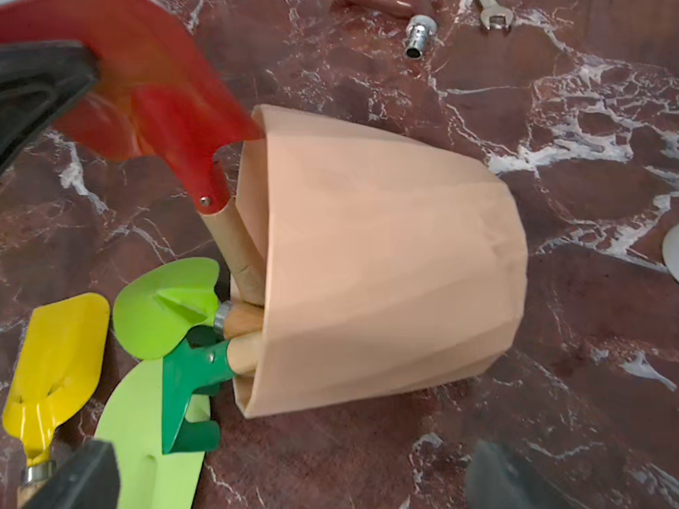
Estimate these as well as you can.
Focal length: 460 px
1. First claim: the red spade is nearer the camera than the lime-green trowel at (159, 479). Second claim: the lime-green trowel is nearer the camera than the red spade. Which is true, the second claim or the first claim?
The first claim.
2. Turn the image a quarter turn anticlockwise: which of the red spade or the lime-green trowel is then nearer the right-hand edge?
The lime-green trowel.
3. A caption banner slides in from one edge of the photo. From which edge, top or bottom, must it come to cover the red spade before the lime-green trowel?
Top.
4. Would a gripper nudging the lime-green trowel straight to the image's closest side edge push it right or left?
Left.
5. Panning which way, left or right, would carry the red spade out of view before it ever reaches the centre?
Right.
6. Is the lime-green trowel farther from the left or right edge of the photo?
Right.
